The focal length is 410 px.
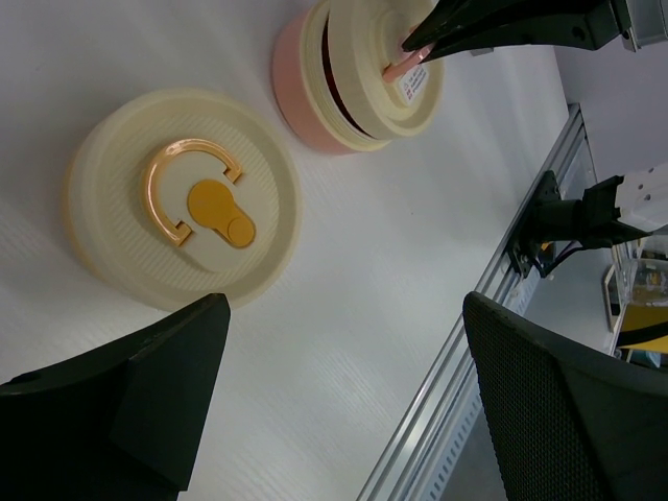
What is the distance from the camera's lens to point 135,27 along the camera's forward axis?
24.2 cm

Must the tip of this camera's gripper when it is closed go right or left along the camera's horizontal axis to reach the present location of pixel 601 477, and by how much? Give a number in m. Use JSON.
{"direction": "right", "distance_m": 0.044}

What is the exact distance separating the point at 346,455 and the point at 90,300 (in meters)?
0.261

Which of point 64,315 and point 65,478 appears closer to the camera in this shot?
point 65,478

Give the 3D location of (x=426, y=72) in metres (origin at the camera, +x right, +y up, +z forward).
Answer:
(0.066, 0.136, 0.310)

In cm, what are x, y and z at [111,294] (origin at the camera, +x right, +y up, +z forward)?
(-13.3, -2.5, 23.6)

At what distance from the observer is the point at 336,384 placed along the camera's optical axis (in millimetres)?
362

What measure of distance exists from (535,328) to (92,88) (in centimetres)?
25.2

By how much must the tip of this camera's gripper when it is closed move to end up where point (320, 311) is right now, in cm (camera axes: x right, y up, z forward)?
(-1.7, -3.2, 19.9)

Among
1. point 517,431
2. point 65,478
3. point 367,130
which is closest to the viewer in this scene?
point 65,478

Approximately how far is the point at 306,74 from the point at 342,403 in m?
0.275

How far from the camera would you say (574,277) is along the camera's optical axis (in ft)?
2.574

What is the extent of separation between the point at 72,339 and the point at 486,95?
1.753ft

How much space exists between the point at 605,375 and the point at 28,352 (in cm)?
25.2

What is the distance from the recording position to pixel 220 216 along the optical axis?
0.696 ft

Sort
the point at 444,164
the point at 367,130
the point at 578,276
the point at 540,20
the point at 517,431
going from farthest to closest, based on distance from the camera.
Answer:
the point at 578,276
the point at 444,164
the point at 367,130
the point at 540,20
the point at 517,431

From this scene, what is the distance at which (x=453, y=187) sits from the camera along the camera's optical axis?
48.8 centimetres

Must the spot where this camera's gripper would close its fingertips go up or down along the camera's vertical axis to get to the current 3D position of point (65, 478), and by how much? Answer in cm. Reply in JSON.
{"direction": "down", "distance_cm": 2.0}

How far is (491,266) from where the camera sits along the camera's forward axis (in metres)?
0.559

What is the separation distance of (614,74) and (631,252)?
1.883 feet

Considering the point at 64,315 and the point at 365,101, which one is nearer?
the point at 64,315

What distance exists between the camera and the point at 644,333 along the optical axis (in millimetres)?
1582

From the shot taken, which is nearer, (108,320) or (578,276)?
(108,320)

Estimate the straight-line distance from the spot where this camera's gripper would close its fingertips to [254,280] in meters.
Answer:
0.091

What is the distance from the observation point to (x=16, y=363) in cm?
20.7

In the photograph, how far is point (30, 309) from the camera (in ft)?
0.689

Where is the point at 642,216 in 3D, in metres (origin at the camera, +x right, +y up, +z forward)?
(0.373, 0.043, 0.497)
